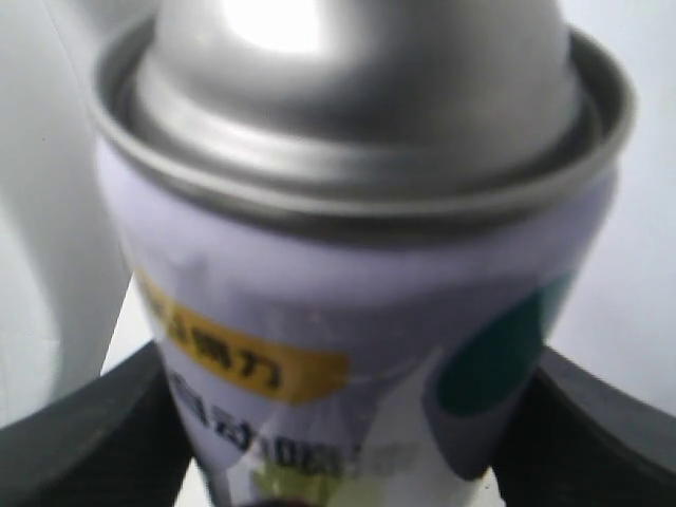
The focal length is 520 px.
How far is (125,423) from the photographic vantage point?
75 mm

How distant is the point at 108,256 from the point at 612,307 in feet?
2.435

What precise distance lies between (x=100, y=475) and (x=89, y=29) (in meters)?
0.634

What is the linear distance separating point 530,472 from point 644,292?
3.54 inches

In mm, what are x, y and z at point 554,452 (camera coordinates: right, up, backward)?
(34, -35, -82)

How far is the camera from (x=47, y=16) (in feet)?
1.866

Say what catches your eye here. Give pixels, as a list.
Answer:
- can (359, 265)

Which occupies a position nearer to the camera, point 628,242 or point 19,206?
point 628,242

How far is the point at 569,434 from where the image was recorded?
7.8cm

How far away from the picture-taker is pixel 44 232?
0.707 m

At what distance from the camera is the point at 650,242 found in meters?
0.154

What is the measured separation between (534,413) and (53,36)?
25.72 inches

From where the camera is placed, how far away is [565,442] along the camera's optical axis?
79 mm

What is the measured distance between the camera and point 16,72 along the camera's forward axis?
586mm

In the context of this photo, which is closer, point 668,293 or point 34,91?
point 668,293

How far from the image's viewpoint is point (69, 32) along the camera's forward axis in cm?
58.6

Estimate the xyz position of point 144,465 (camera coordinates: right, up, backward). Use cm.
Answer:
(-3.1, -3.7, -8.3)

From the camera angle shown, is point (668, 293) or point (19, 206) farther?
point (19, 206)
